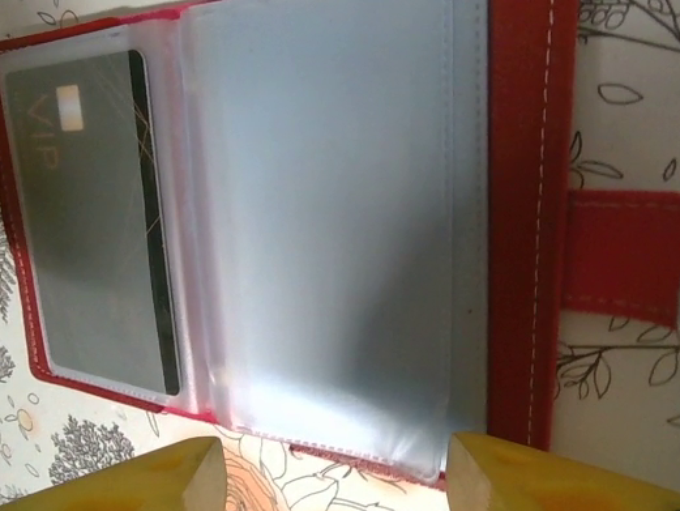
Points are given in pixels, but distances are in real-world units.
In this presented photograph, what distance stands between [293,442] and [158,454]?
0.051 metres

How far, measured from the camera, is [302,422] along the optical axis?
0.124m

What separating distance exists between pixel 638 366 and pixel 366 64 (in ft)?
0.243

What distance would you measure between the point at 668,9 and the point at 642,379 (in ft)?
0.196

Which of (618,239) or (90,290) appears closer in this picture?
(618,239)

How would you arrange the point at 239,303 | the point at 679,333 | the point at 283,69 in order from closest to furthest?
the point at 679,333 → the point at 283,69 → the point at 239,303

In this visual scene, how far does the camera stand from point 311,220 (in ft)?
0.371

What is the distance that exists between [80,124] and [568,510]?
13.3 cm

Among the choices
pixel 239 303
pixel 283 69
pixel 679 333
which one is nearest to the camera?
pixel 679 333

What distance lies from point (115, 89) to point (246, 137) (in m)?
0.036

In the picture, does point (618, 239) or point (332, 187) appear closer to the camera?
point (618, 239)

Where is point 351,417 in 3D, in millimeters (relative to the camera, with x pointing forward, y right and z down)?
(117, 3, 37)

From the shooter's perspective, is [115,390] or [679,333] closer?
[679,333]

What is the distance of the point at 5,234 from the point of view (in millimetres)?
170

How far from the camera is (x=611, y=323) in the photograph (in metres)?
0.089

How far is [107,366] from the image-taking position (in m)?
0.144

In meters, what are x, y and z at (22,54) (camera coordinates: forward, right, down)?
(0.132, -0.084, -0.053)

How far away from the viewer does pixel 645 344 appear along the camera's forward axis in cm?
8.8

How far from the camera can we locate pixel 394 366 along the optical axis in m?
0.110

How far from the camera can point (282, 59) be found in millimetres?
105

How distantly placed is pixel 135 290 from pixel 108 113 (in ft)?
0.148

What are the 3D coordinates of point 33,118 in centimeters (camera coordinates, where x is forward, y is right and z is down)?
(13.5, -8.3, -3.7)

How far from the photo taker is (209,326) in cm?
13.3
